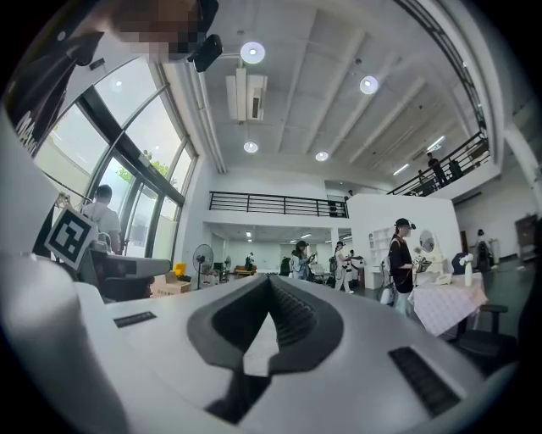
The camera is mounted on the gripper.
camera depth of the point at (247,126):
4.28 m
the point at (353,287) depth (from camera):
3.36 m
camera range to the point at (246,197):
4.99 m
the point at (197,169) depth (from camera):
3.71 m
the point at (261,130) vs the point at (324,260) nearer camera:
the point at (261,130)
the point at (288,135) range from camera:
4.79 m
